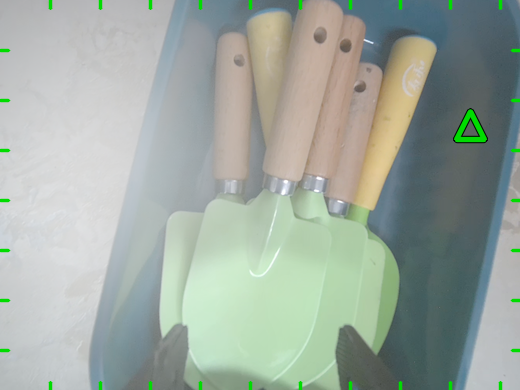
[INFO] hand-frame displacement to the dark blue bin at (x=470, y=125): Right by 0.11 metres / up by 0.05 metres / forward by 0.08 metres
